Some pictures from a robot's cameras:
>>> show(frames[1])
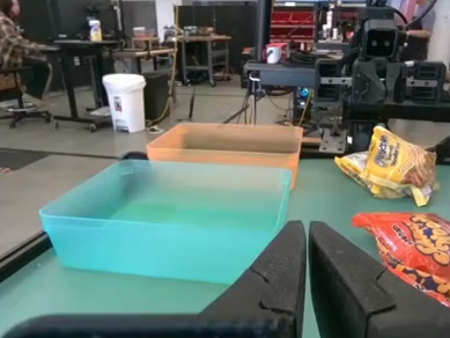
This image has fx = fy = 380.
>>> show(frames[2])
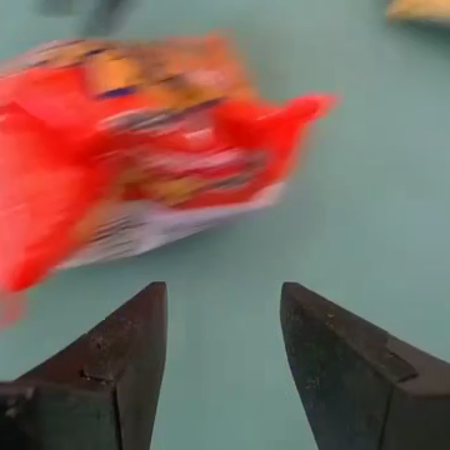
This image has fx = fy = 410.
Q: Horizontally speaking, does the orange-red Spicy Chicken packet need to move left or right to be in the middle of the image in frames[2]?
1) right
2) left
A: 1
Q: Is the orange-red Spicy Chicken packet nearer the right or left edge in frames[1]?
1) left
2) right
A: 2
